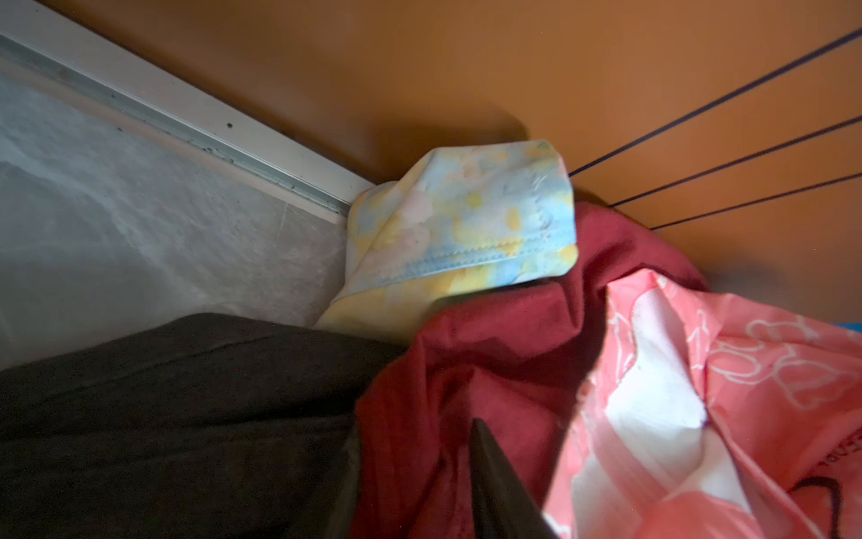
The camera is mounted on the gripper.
[INFO] the pastel fabric distance from lens (m): 0.114
[INFO] length estimate for the pastel fabric (m): 0.098
[INFO] depth of the cloth (m): 0.110
[INFO] sensor-to-dark grey garment distance (m): 0.085
